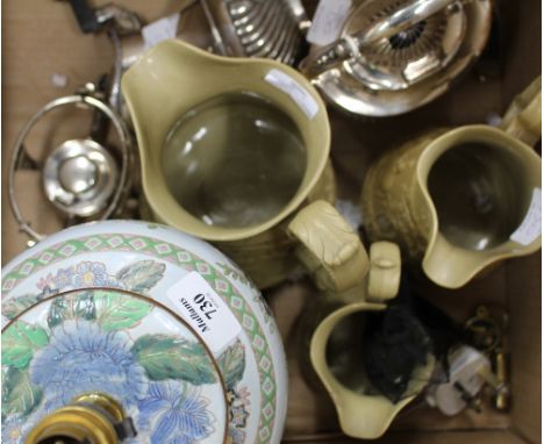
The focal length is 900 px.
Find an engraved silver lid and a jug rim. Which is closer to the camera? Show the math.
Engraved silver lid: pixel (80, 177), depth: about 68.1 cm
Jug rim: pixel (159, 184), depth: about 57.5 cm
Compare the depths: 57.5 < 68.1
Closer: jug rim
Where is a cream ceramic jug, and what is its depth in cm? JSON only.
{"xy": [299, 111], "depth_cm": 57.5}
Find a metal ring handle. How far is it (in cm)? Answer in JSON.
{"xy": [29, 127], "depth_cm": 65.2}
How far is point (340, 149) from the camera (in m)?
0.705
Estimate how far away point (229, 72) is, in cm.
58.1
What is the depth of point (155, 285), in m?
0.494
